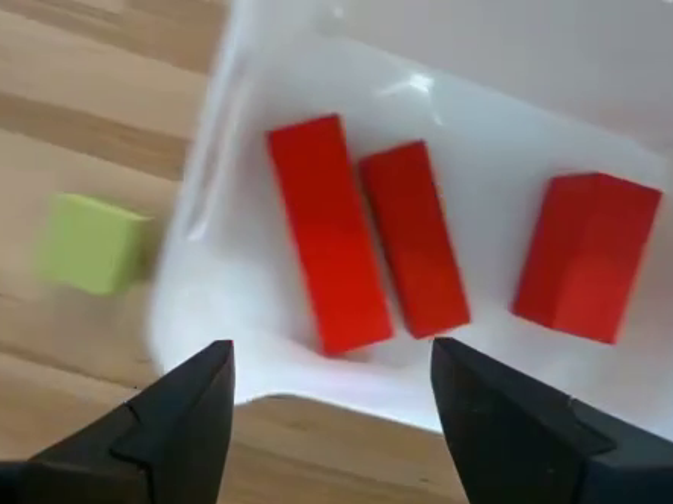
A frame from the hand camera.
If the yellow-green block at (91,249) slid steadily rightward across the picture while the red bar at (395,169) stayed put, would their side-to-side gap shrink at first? yes
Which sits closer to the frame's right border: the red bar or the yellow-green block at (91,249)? the red bar
